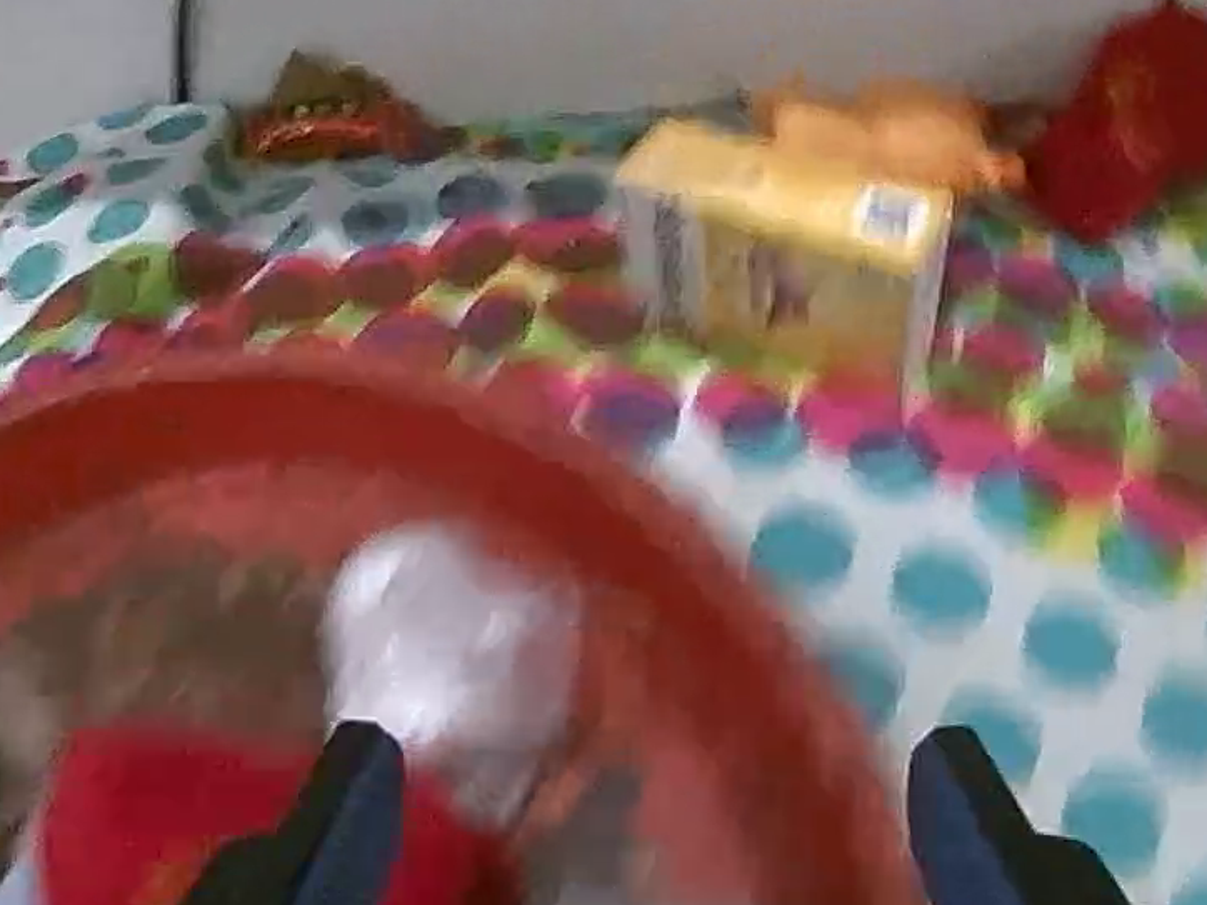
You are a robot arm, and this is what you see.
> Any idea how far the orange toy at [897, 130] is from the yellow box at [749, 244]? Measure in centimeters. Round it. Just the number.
7
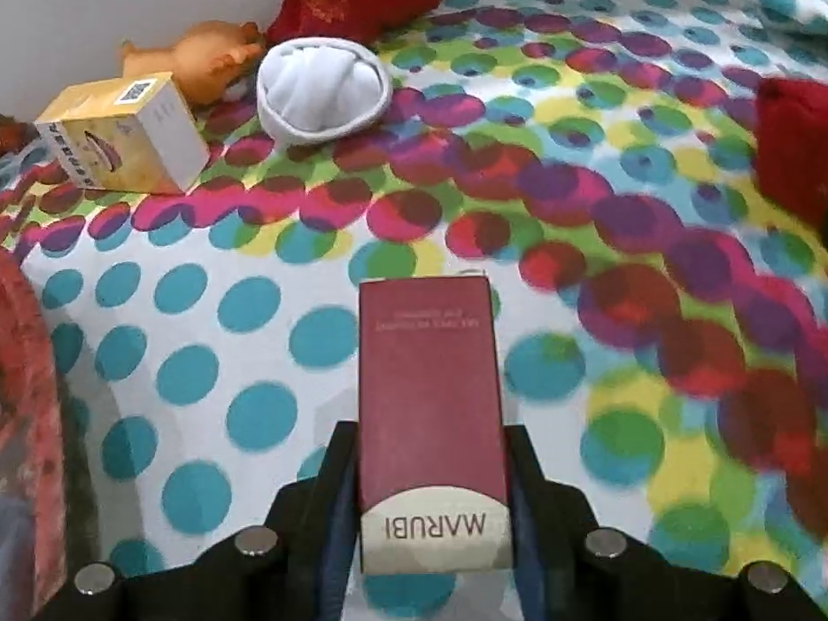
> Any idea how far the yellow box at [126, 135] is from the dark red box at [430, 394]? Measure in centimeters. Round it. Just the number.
19
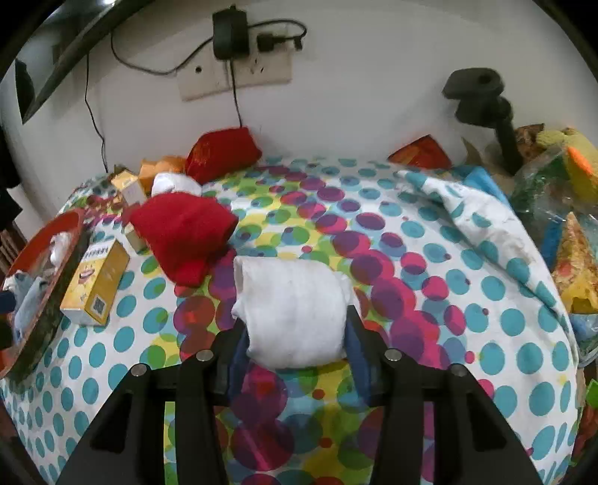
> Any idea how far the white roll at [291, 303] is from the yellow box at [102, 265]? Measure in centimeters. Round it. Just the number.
18
